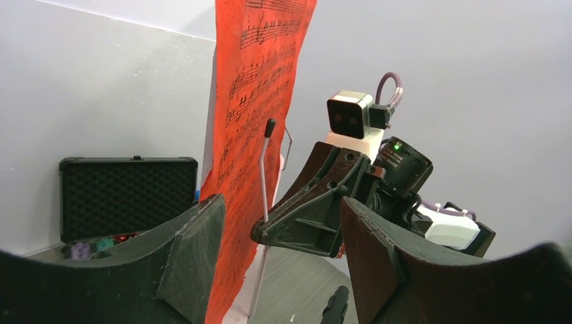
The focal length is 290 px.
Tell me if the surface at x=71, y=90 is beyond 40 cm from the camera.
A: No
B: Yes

B

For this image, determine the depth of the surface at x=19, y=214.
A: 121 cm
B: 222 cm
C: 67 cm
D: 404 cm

C

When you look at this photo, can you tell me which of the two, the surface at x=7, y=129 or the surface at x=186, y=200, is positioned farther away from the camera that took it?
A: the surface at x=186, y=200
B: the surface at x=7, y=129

A

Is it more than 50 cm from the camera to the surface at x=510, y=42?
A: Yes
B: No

A

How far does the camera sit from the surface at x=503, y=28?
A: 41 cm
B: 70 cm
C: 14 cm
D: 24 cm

B

